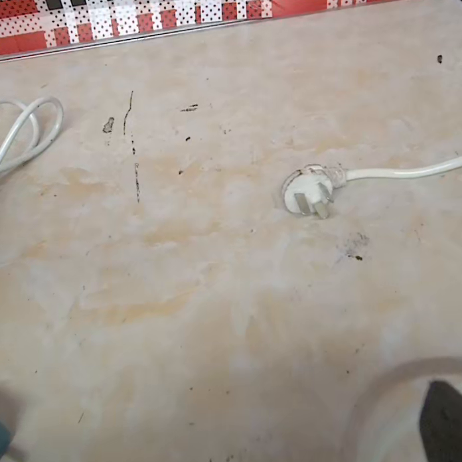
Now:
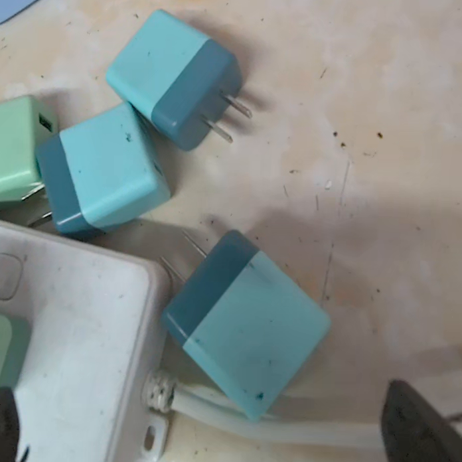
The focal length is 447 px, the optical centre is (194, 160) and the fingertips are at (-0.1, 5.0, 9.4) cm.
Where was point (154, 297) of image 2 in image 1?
out of view
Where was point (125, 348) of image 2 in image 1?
out of view
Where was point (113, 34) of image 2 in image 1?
out of view
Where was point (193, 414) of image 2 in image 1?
out of view
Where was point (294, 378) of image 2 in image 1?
out of view
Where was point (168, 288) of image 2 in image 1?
out of view
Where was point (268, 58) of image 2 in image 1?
[36, 409]
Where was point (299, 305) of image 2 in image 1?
out of view
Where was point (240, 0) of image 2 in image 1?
[20, 356]
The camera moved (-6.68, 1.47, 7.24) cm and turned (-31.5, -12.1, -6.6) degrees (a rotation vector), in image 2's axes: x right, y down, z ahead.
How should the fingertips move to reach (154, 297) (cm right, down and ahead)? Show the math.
In image 1: out of view, so can't triangulate
Estimated depth ≈ 15.5 cm
Right of the camera ≈ -1.4 cm
Down from the camera ≈ 4.4 cm
From the fingertips = (right, down, depth) − fingertips = (-1.4, 4.4, 15.5) − (-0.1, 5.0, 9.4) = (-1.3, -0.6, 6.1) cm
Between the fingers? no
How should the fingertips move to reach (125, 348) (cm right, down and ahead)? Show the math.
In image 1: out of view, so can't triangulate
Estimated depth ≈ 14.9 cm
Right of the camera ≈ -2.3 cm
Down from the camera ≈ 5.9 cm
From the fingertips = (right, down, depth) − fingertips = (-2.3, 5.9, 14.9) − (-0.1, 5.0, 9.4) = (-2.2, 0.9, 5.5) cm
Between the fingers? no
